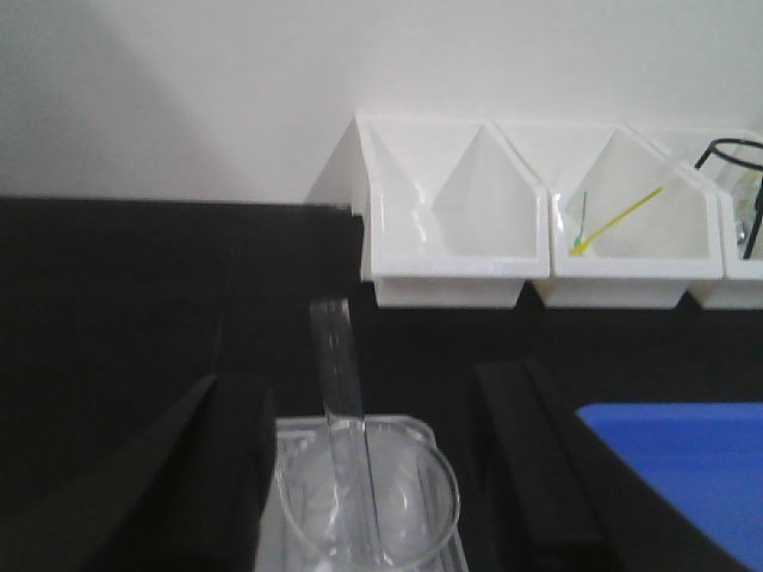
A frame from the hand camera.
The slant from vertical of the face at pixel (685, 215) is 8°.
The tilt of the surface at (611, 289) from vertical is 9°.
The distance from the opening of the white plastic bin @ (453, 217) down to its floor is 4.2 inches.
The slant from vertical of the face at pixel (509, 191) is 9°.
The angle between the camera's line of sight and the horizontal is 35°.
